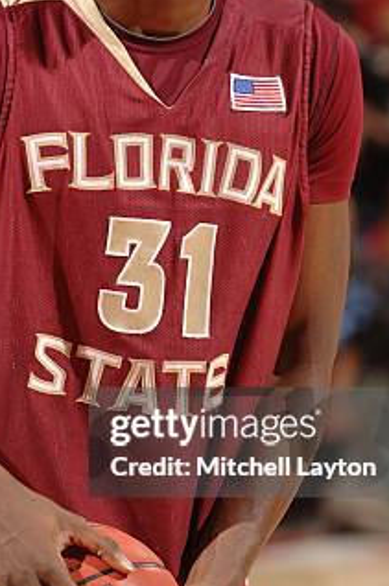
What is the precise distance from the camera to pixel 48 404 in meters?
4.86

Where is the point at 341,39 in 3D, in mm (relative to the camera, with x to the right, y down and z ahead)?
(210, -360, 5240)

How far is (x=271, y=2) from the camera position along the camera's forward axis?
528 cm

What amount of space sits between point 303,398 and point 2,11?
2.59 ft

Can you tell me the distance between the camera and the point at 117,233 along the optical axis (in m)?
4.82

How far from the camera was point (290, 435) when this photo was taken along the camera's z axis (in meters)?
5.27

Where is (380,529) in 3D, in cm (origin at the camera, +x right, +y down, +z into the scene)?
(88, 112, 1744)

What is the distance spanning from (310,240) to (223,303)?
0.34 meters

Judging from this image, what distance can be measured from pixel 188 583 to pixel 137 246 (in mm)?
469

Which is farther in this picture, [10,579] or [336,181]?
[336,181]

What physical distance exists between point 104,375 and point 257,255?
0.31 metres

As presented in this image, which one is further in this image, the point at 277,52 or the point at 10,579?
the point at 277,52

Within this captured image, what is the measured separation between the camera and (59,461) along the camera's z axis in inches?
191

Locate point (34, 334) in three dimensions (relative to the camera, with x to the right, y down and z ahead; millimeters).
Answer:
(-210, 54, 4840)

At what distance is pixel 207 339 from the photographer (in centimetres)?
494

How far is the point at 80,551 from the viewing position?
4456 mm

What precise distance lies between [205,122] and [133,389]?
0.37 meters

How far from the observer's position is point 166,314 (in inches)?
192

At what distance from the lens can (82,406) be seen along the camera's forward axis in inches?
192

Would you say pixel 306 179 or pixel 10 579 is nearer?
pixel 10 579

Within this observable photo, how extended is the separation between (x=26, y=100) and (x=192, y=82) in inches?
11.6
